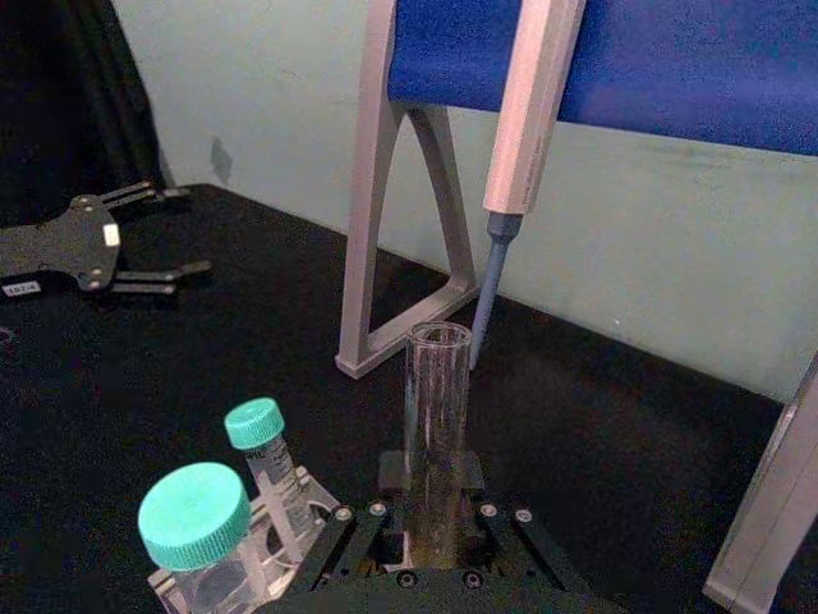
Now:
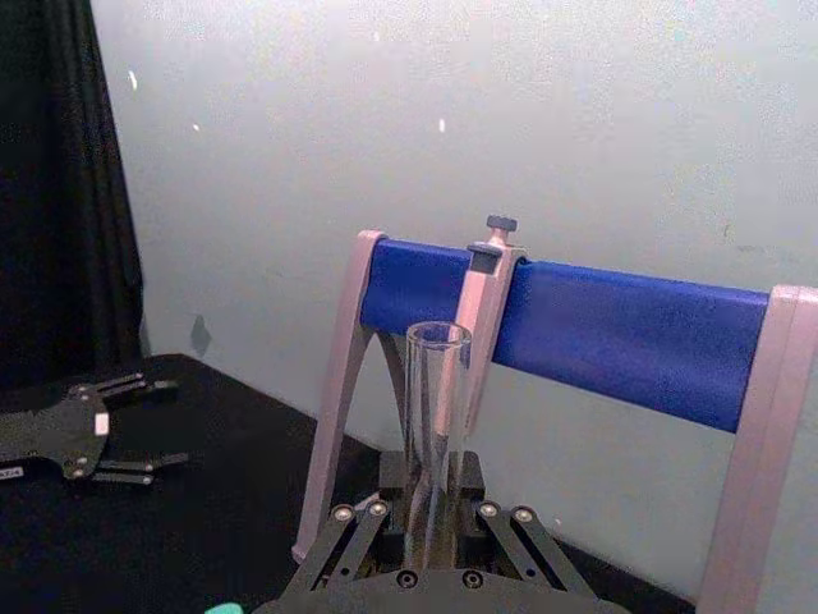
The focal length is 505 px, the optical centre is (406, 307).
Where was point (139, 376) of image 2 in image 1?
[146, 185]
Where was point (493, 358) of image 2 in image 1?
[559, 116]
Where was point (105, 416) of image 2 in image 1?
[114, 227]
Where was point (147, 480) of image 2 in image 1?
[169, 289]
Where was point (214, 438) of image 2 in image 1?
[243, 259]
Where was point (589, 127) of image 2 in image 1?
out of view
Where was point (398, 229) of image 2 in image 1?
out of view
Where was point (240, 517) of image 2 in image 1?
[277, 331]
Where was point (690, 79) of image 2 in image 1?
out of view
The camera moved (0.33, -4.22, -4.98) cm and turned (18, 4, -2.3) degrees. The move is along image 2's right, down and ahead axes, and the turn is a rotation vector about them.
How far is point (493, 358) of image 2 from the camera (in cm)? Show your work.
Same point in image 1: (559, 116)
Lens distortion: small
Without the rotation = (559, 116) rotated by (-18, -4, 2.3) degrees = (517, 290)
Parallax in y = 290 - 358 = -68 px
Pixels from centre = 290 - 307 = -17 px
Depth = (focal length * move down - pixels from centre * move ahead) / parallax = (505 * (-4.22) - (-17) * (-4.98)) / (-68) = (-2131.1 - 84.66) / (-68) = -2215.76 / (-68) = 32.6 cm
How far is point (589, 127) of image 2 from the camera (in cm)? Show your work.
Same point in image 1: out of view, so can't triangulate
Depth by eye ≈ 37.4 cm
